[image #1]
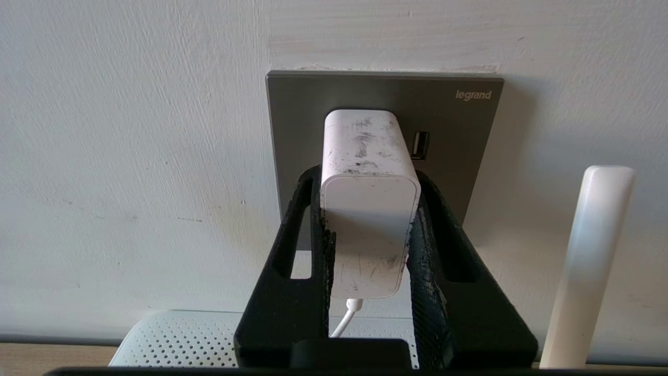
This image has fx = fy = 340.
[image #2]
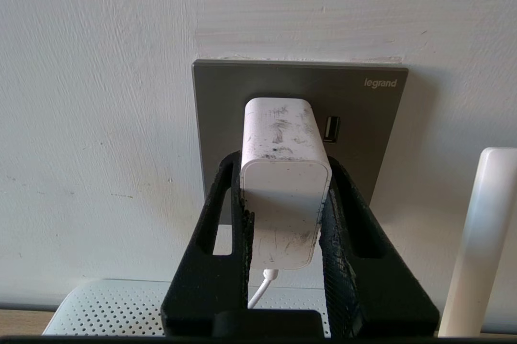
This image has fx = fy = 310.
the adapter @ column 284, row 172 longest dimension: 6.8 cm
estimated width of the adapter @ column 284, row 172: 2.9 cm
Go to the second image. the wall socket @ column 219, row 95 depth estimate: 13.0 cm
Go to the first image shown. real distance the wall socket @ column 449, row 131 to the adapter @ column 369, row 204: 5.2 cm
